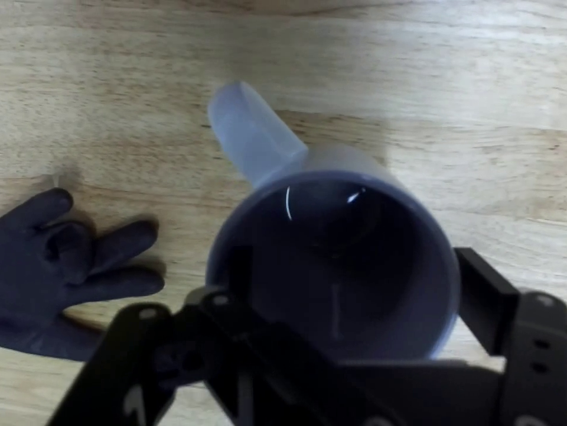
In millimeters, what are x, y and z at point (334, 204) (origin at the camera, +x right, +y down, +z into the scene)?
(29, -5, 252)

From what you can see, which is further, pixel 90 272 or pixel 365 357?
pixel 90 272

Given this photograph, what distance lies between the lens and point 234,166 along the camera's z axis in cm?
26.5

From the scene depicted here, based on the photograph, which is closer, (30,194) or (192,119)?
(192,119)

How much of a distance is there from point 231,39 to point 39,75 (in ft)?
0.396

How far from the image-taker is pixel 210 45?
0.804 ft

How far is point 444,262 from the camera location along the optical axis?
0.474 ft

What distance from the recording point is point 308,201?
25.2 centimetres

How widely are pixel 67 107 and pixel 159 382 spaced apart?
212 mm

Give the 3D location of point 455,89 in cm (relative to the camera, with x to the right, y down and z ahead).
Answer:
(9.4, -6.7, 24.0)

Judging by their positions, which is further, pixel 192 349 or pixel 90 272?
pixel 90 272

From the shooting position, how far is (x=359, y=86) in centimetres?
24.4

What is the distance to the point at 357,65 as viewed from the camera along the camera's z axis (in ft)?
0.789

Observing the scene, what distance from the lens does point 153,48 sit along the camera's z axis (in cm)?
24.8

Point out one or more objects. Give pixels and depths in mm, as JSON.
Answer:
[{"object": "mug", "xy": [341, 237], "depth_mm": 256}]

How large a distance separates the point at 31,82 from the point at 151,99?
0.076 meters

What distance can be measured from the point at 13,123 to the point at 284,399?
270mm

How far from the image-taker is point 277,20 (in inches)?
9.36
